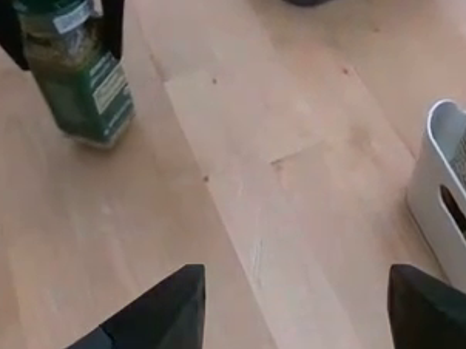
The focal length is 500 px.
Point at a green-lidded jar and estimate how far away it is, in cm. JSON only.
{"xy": [77, 70], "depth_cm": 29.8}
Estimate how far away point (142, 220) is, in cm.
33.9
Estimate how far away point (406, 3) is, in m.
0.417
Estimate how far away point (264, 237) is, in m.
0.331
